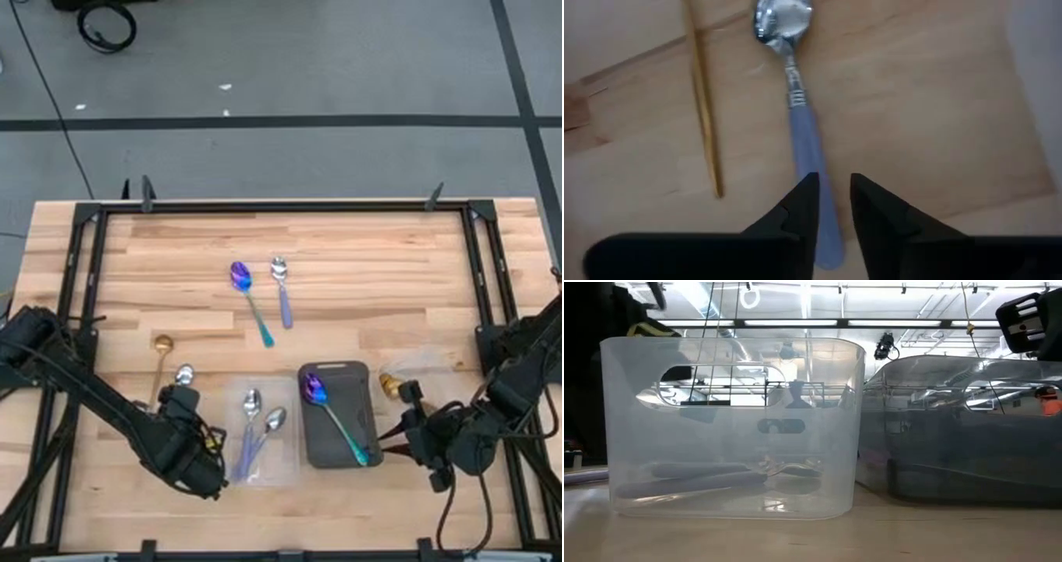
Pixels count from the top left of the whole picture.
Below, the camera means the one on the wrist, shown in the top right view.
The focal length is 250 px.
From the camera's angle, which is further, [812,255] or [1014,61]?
[1014,61]

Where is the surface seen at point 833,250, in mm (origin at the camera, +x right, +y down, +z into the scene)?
(10, 56, 131)

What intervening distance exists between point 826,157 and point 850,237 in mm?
44

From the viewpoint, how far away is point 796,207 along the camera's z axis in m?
0.072

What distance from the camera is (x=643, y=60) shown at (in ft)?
0.504

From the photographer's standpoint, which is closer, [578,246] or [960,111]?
[960,111]

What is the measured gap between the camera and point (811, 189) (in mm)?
86

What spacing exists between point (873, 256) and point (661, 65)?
15.7cm

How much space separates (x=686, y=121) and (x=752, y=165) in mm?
49

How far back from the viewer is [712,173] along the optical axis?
146mm

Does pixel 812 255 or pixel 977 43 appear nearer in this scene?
pixel 812 255

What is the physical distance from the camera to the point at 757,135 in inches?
5.61

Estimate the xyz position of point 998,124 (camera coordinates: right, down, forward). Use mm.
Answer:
(90, -8, 122)

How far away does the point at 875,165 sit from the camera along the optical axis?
0.132 m

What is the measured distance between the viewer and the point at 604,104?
159 millimetres

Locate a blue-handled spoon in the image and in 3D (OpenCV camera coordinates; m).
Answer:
[791, 86], at (-0.012, -0.030, 0.135)

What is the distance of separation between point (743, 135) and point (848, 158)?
61 mm

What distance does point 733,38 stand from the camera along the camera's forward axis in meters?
0.144
